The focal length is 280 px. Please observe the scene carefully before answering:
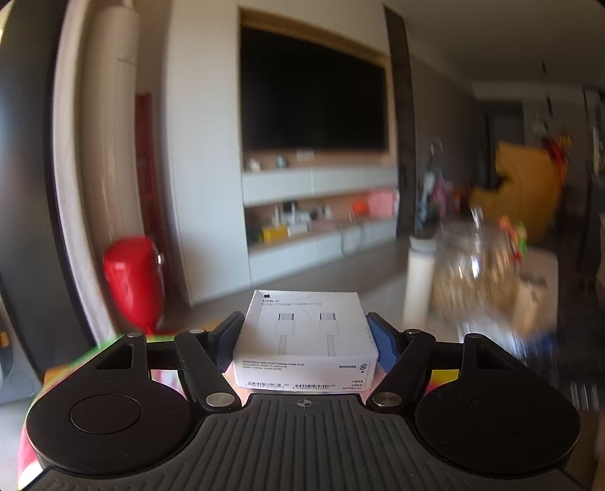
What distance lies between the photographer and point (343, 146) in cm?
235.2

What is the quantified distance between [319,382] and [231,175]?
171.7cm

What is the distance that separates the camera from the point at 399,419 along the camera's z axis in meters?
0.053

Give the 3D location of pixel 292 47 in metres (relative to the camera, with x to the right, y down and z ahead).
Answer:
(-0.083, -1.573, 1.796)

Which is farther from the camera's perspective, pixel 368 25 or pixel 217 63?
pixel 368 25

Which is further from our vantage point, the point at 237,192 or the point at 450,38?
the point at 450,38

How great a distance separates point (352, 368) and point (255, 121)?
1938mm

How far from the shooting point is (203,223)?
163.7 centimetres

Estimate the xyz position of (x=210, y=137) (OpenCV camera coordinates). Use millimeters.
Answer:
(-556, -669, 1542)

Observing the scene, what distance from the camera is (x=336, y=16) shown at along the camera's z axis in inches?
73.87

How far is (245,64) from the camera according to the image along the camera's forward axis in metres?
1.605

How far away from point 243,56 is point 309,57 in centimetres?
61.0

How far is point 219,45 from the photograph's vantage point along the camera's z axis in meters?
1.389

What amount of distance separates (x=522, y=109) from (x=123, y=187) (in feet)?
20.572

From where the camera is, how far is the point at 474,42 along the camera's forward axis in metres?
2.710

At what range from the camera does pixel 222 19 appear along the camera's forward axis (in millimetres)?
1337

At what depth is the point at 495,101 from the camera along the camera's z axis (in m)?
4.142

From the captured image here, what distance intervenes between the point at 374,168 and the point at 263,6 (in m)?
1.760

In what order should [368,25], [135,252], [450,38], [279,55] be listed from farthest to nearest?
[450,38]
[368,25]
[279,55]
[135,252]

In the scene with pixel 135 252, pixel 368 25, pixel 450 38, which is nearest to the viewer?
pixel 135 252

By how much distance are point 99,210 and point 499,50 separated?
5.158 meters

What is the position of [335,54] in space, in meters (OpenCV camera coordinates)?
(0.287, -1.718, 2.063)

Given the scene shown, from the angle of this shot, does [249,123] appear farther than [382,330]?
Yes
